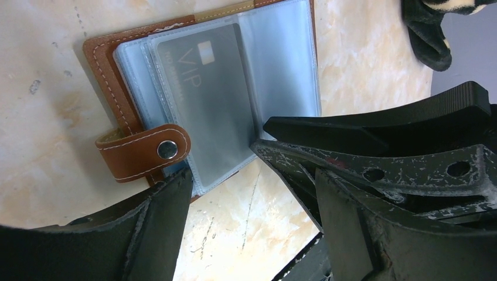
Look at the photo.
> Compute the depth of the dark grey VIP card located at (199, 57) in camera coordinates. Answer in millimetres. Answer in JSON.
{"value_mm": 136}
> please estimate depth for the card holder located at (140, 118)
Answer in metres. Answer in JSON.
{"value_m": 0.123}
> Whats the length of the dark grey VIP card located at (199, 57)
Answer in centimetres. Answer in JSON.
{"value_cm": 8.5}
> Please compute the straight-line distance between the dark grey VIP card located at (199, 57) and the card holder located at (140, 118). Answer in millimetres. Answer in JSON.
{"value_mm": 45}
